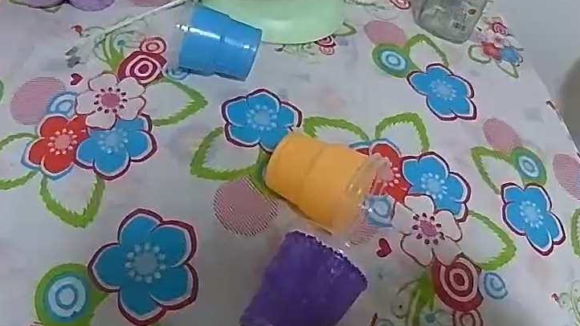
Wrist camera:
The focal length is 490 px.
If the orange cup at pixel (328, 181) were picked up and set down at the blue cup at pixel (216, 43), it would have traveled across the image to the left.
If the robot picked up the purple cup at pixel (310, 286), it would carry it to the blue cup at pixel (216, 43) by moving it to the left in the frame.
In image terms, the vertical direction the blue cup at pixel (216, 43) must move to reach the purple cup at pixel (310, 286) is down.
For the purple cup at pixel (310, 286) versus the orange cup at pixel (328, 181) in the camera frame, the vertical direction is down.
